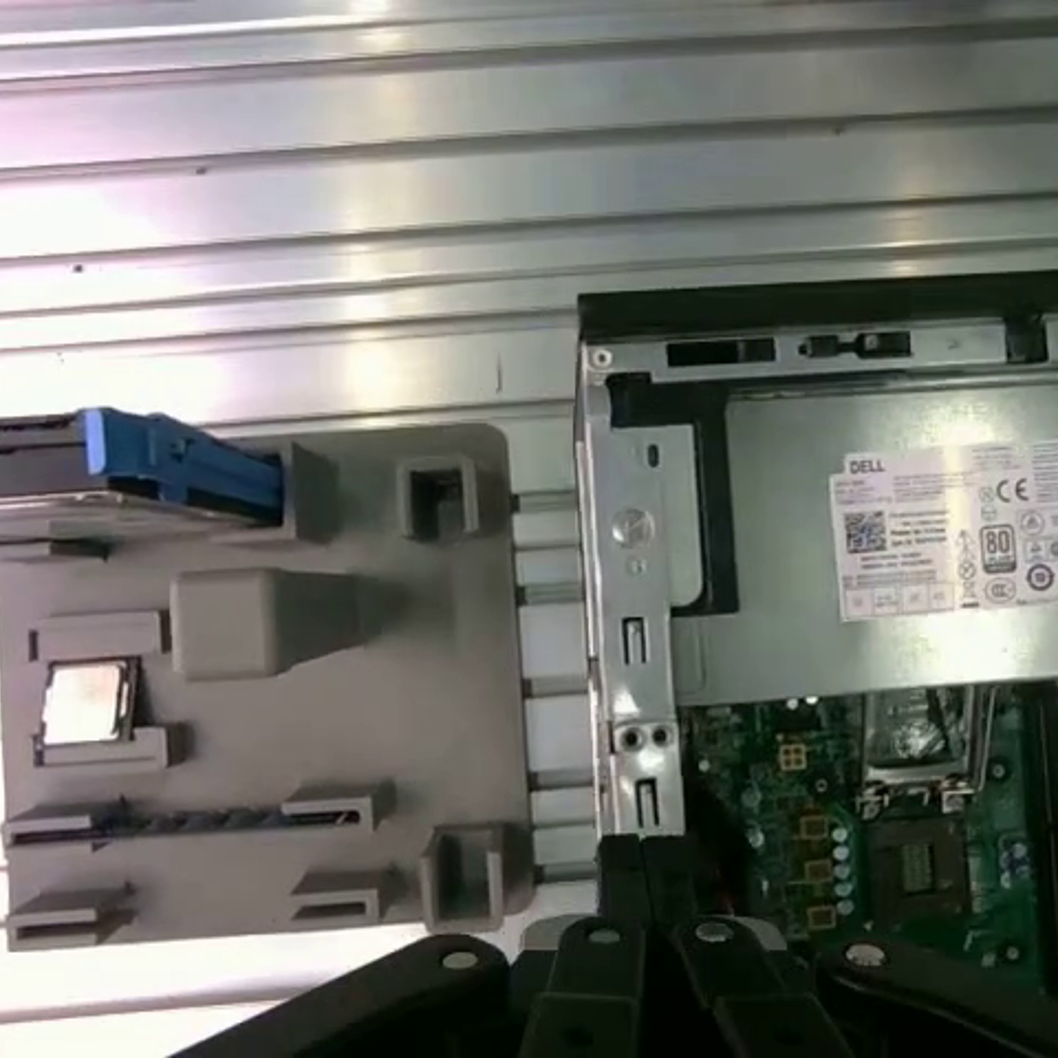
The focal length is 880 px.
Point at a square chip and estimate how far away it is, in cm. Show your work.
Position in the image: (918, 869)
Edge pixels: (870, 874), (966, 866)
Span in pixels = √((966 − 870)² + (874 − 866)²) = 96 px
Physical span ≈ 4.0 cm
Distance = focal length × physical span / span in pixels = 880 × 4.0 / 96 = 36.7 cm
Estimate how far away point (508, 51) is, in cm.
39.0
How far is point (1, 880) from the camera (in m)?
0.37
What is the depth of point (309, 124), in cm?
38.6
